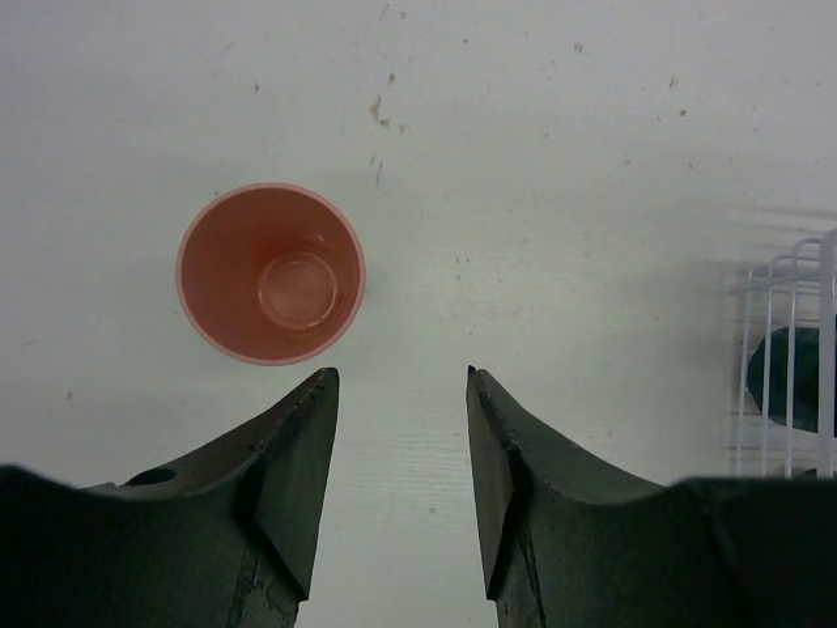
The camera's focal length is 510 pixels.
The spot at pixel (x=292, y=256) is 2.1 centimetres above the tabletop.
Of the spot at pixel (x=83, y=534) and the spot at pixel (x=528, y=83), the spot at pixel (x=83, y=534) is higher.
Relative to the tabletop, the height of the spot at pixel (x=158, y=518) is 34.6 centimetres.
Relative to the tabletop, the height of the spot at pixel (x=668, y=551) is 36.5 centimetres.
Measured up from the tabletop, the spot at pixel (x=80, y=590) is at 35.6 centimetres.
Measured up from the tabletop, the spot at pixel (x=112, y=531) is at 35.3 centimetres.
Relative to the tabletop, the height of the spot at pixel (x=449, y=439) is 0.0 centimetres.
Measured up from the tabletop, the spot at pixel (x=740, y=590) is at 37.0 centimetres.
